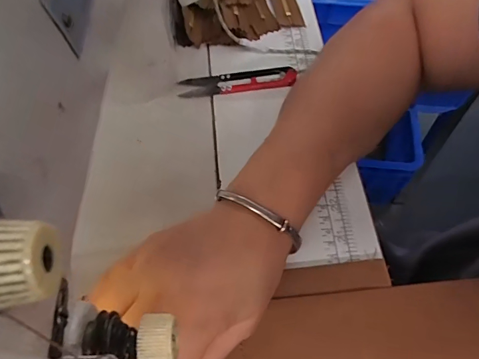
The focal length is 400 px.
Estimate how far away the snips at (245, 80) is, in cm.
36.4
